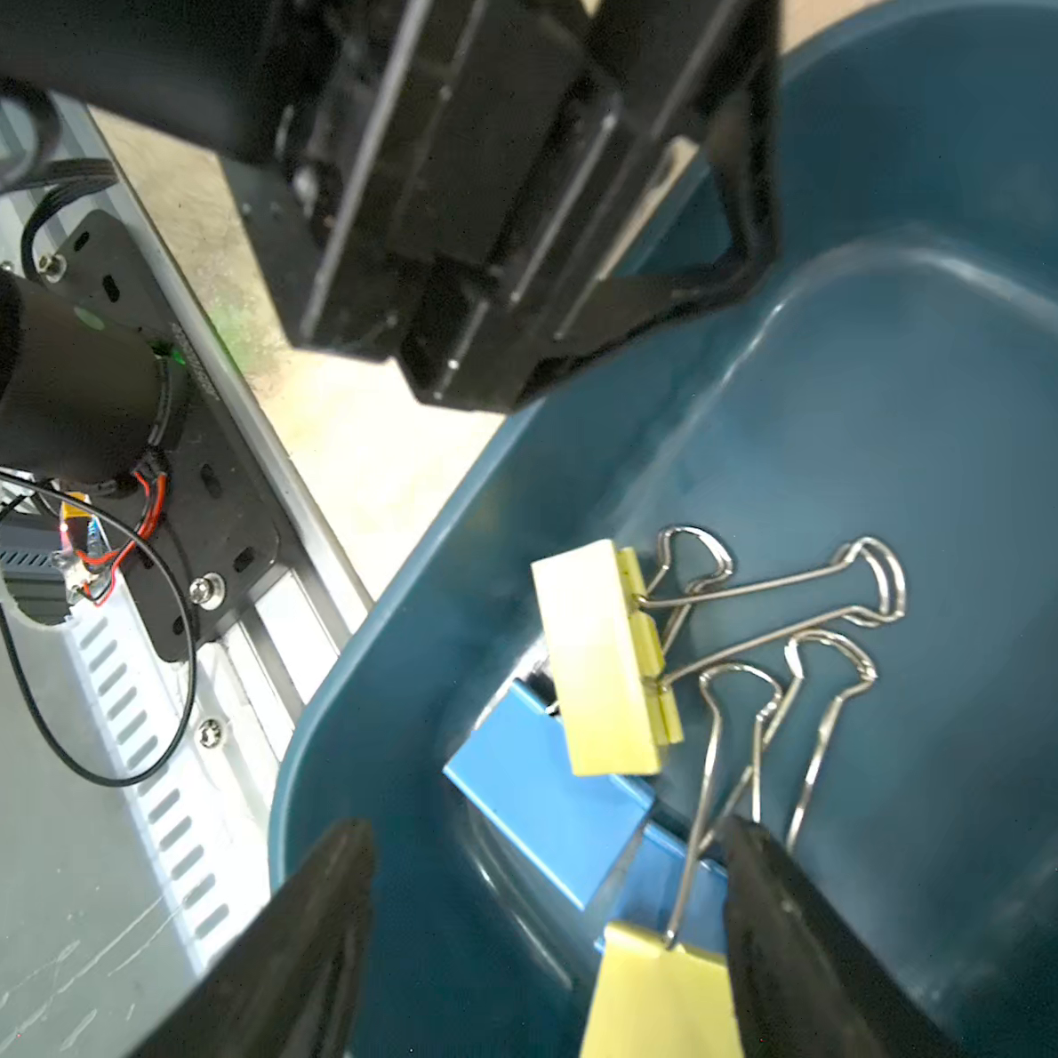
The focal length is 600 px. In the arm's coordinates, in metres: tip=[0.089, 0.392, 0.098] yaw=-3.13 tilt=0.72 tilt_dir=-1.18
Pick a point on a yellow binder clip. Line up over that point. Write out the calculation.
Yellow binder clip: pixel (604, 676)
Where the gripper would land: (632, 775)
Offset right in the picture ≈ -0.002 m
Offset up in the picture ≈ 0.025 m
Picture right, in the arm's axes = (cos(yaw), sin(yaw)) = (cos(-3.13), sin(-3.13)) = (-1.000, -0.012)
Picture up, in the arm's axes = (-sin(yaw), cos(yaw)) = (0.012, -1.000)
Move = offset right * picture right + offset up * picture up = -0.002 * (-1.000, -0.012) + 0.025 * (0.012, -1.000) = (0.002, -0.025) m
Target = tip + move = (0.089, 0.392) + (0.002, -0.025) = (0.091, 0.367) m
Length of the move = sqrt(0.002^2 + (-0.025)^2) = 0.025 m
Already lined up (within 0.02 m)? 0.025 >= 0.02, so no
